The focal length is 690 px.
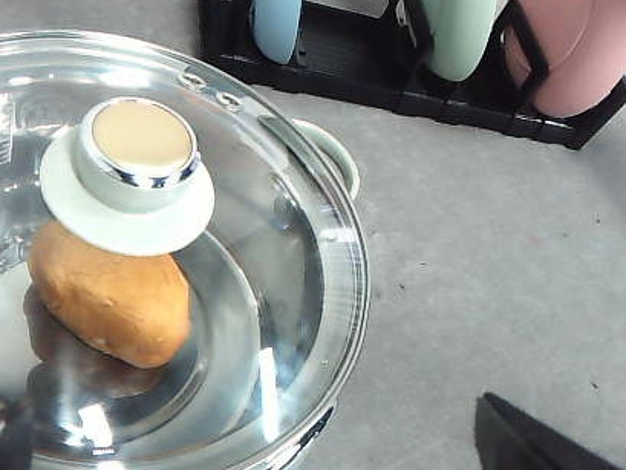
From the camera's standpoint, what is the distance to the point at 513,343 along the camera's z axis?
55.1cm

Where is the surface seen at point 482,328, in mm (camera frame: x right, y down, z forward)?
(131, 73, 548)

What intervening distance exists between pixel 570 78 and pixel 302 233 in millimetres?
386

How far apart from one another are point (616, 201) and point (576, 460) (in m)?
0.68

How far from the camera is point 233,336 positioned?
16.17 inches

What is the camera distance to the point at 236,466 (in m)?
0.27

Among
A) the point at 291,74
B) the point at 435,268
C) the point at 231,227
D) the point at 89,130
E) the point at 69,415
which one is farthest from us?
the point at 291,74

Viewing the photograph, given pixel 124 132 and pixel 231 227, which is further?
pixel 231 227

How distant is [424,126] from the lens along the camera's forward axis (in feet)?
2.23

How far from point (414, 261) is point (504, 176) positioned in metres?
0.17

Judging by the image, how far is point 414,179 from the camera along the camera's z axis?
2.054 feet

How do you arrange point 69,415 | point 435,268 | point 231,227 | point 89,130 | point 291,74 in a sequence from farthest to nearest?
1. point 291,74
2. point 435,268
3. point 231,227
4. point 69,415
5. point 89,130

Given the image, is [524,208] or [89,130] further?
[524,208]

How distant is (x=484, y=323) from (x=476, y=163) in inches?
7.33

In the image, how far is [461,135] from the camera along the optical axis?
0.69 metres

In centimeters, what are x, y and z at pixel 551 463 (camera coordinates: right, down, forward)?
(3.4, 3.3, 10.2)

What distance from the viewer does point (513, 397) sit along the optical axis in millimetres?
519

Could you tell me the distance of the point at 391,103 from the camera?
66.6cm

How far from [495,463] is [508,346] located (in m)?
0.45

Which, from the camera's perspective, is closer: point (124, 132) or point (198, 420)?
point (124, 132)

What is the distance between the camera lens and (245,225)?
0.41 metres

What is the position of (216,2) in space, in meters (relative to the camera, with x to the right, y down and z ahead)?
(-0.079, -0.190, 0.569)

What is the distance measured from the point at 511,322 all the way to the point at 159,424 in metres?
0.31
